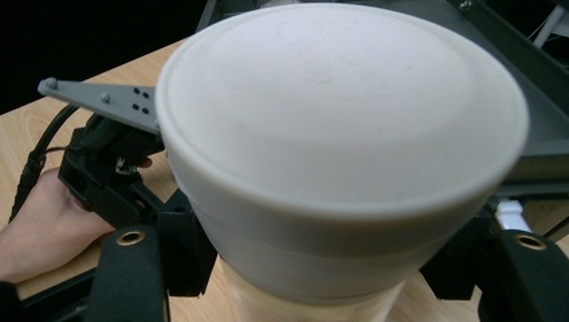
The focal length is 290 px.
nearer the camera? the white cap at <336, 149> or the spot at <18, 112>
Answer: white cap at <336, 149>
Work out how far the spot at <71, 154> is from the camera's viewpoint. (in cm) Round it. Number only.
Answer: 19
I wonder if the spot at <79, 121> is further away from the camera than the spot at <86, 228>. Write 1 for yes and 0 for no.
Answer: 1
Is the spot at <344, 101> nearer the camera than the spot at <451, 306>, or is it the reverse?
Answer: spot at <344, 101>
